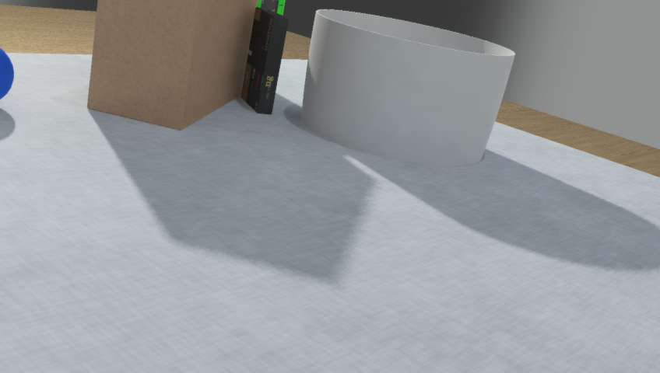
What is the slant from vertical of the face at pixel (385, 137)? 5°
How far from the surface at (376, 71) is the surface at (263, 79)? 0.12m
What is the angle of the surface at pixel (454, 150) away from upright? 5°
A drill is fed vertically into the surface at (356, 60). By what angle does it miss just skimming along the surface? 1°
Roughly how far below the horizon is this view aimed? 18°
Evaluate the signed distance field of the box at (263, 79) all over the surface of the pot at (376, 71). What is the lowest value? 0.02m
